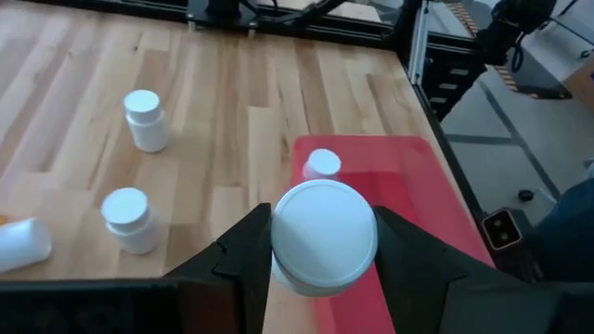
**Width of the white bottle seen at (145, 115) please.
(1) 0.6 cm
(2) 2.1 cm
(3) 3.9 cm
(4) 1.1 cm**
3

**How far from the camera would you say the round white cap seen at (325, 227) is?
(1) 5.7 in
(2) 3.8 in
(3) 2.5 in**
2

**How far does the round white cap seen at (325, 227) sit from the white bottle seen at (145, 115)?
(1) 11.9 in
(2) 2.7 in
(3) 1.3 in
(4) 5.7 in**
1

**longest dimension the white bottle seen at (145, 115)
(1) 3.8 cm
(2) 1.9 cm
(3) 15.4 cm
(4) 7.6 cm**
4

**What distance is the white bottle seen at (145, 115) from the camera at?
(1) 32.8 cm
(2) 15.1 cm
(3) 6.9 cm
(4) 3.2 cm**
1

